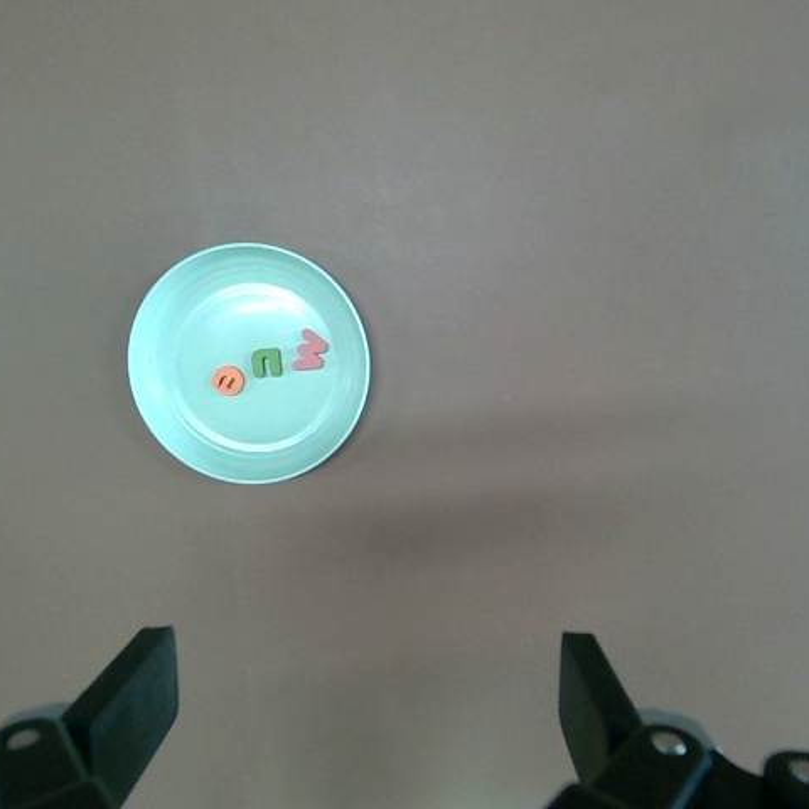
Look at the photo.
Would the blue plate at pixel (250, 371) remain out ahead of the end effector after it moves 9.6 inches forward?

Yes.

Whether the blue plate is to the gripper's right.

No.

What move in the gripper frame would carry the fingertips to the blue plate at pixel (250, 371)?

5.0 inches to the left, 1.7 inches up and 15.8 inches forward.

